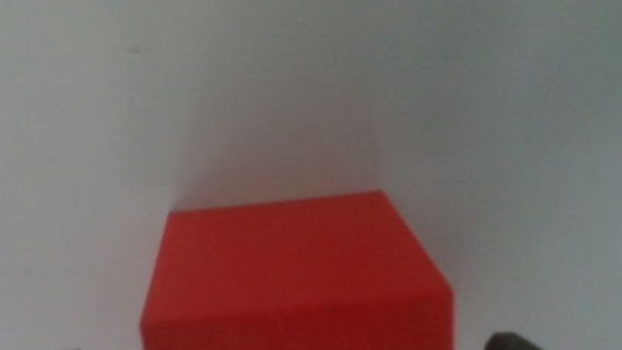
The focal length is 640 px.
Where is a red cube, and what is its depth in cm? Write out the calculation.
Position in the image: (298, 335)
Endpoints: (140, 333), (452, 333)
Apparent size = 452 − 140 = 312 px
Physical size ≈ 5.2 cm
Depth = focal length × physical size ÷ apparent size = 640 × 5.2 ÷ 312 = 10.7 cm
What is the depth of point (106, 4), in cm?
13.5
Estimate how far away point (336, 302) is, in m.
0.099
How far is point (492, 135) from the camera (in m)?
0.148
